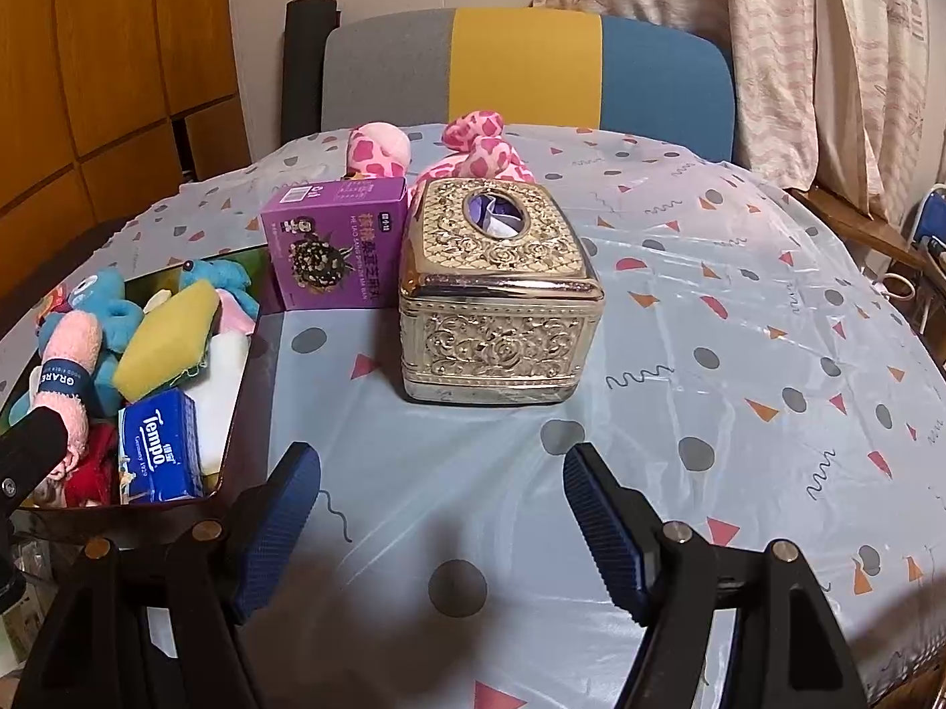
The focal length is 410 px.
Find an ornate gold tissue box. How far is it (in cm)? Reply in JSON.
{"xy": [496, 310], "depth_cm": 22.3}
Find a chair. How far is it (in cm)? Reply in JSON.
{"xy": [530, 69], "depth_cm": 83.1}
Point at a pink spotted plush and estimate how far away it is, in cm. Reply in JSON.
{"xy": [476, 149], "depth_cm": 34.1}
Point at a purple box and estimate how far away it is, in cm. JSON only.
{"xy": [333, 250], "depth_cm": 32.6}
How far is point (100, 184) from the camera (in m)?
0.775
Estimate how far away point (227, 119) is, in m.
1.220
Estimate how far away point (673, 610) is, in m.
0.049
